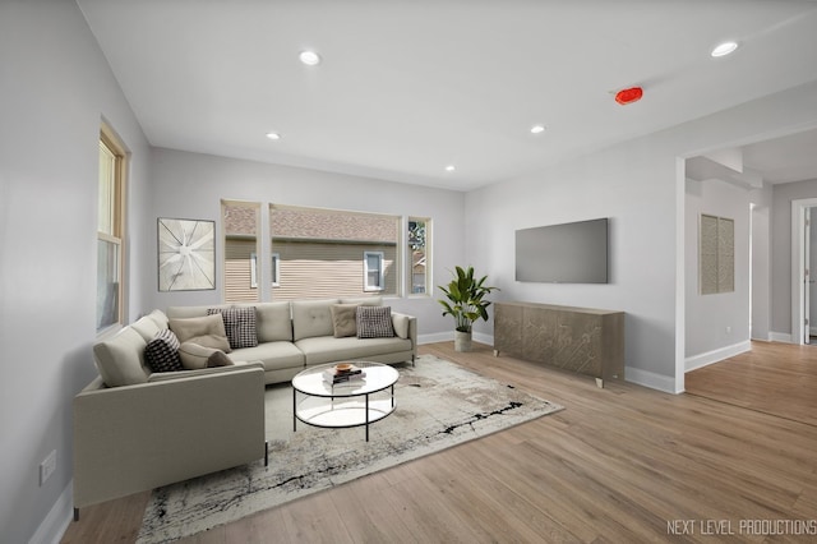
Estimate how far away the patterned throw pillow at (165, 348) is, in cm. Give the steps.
Edges: (166, 328), (166, 372)
Real span ≈ 28.6 cm
Span in the image = 372 − 328 = 44 px
Focal length ≈ 340 px
Distance from the camera = focal length × real span ÷ span in the image = 340 × 28.6 ÷ 44 = 221.0 cm
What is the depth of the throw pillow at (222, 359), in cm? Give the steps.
Edges: (206, 364), (233, 362)
Real span ≈ 17.2 cm
Span in the image = √((233 − 206)² + (364 − 362)²) = 27 px
Distance from the camera = focal length × real span ÷ span in the image = 340 × 17.2 ÷ 27 = 216.6 cm
